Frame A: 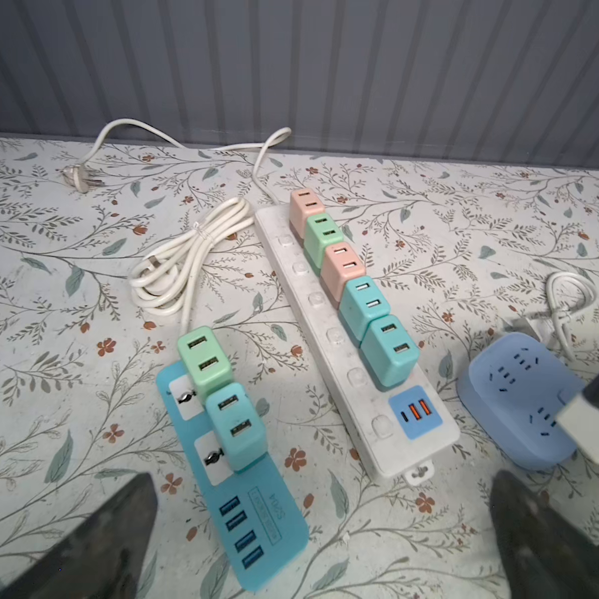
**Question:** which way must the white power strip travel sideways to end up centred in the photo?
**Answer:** left

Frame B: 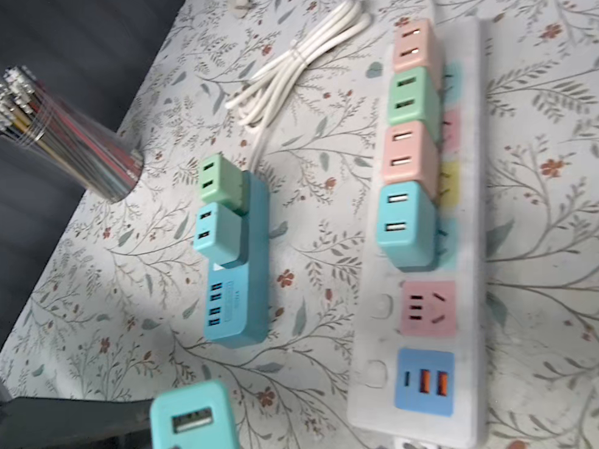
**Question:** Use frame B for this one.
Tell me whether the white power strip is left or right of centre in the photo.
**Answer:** right

